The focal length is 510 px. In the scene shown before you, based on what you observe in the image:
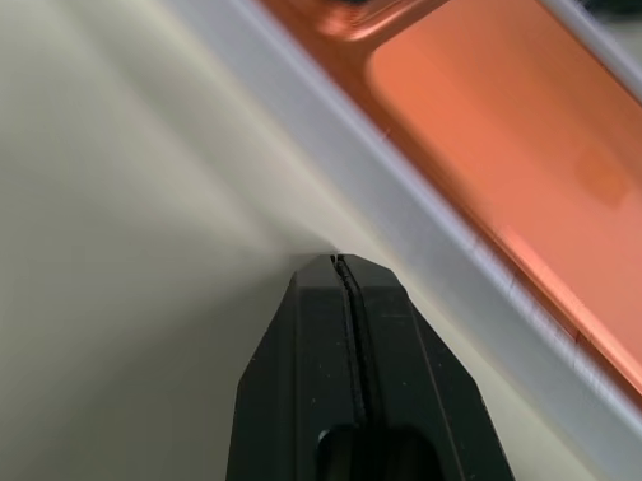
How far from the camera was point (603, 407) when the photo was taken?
0.102 metres

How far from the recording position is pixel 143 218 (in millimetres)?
90

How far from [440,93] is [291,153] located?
0.033 metres

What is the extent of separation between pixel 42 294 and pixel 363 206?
63mm

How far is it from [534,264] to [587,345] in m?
0.019

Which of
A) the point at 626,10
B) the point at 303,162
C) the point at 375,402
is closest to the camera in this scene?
the point at 375,402

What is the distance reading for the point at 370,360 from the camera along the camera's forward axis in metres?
0.065

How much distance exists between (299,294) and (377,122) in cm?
3.9

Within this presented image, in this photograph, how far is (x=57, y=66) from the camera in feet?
0.301

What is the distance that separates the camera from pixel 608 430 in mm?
105

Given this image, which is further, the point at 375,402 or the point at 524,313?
the point at 524,313

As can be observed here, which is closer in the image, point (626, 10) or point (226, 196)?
point (226, 196)

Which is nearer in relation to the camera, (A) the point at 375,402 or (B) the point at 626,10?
(A) the point at 375,402

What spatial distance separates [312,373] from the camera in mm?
61

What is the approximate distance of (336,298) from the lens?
0.246ft

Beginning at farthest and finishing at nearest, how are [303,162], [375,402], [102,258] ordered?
[303,162], [102,258], [375,402]

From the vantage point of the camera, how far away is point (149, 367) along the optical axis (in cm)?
8.1

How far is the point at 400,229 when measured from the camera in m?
0.103

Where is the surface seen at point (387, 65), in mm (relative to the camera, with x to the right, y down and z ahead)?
(13, -35, 100)

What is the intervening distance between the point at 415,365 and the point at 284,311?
0.021m

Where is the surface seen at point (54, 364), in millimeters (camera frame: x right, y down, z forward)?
(-42, 20, 76)

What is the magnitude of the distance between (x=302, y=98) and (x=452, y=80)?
1.33 inches

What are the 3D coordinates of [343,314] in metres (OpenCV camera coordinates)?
(0.003, 0.011, 0.072)
